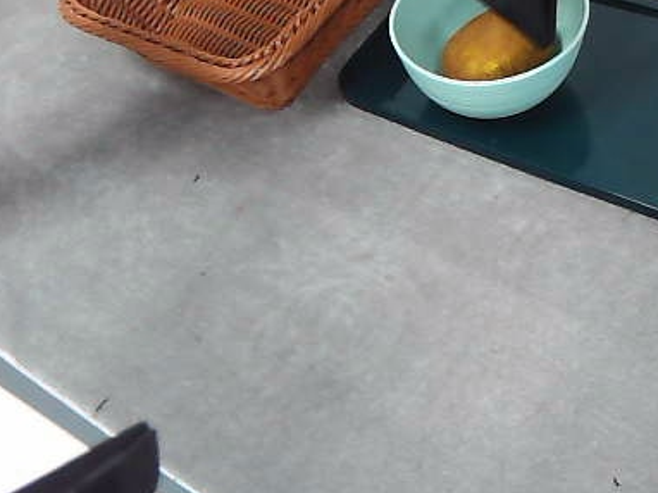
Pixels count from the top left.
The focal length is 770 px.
In the image, to point at the teal-green bowl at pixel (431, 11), up or down for the end effector?
=> Up.
